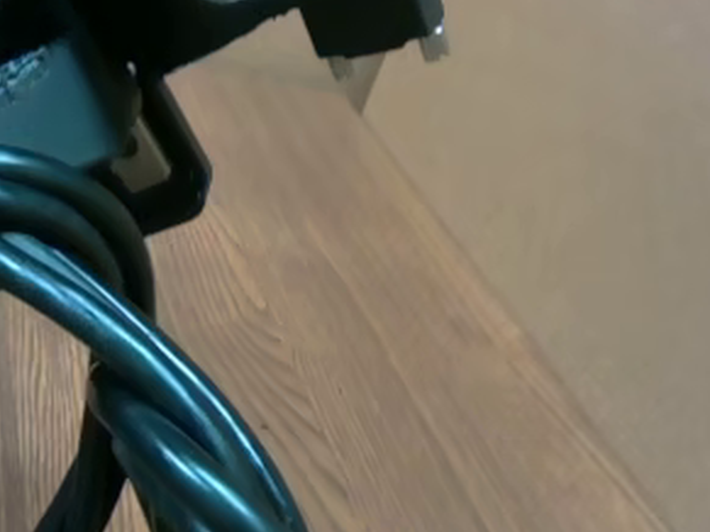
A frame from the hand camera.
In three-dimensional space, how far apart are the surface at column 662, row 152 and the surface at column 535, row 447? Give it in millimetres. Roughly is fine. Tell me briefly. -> ~256 mm
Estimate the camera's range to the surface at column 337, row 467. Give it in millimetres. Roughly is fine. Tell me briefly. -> Looks like 511 mm.
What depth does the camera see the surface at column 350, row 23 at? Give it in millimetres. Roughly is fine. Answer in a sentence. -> The depth is 129 mm.
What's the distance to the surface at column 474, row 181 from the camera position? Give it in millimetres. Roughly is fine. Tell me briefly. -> Roughly 836 mm.
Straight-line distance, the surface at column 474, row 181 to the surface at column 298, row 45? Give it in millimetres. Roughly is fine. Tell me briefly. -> roughly 333 mm
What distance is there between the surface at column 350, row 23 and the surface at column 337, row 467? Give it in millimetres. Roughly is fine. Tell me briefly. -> About 418 mm apart.
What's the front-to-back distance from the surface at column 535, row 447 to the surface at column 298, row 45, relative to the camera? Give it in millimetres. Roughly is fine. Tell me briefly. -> Just about 420 mm.
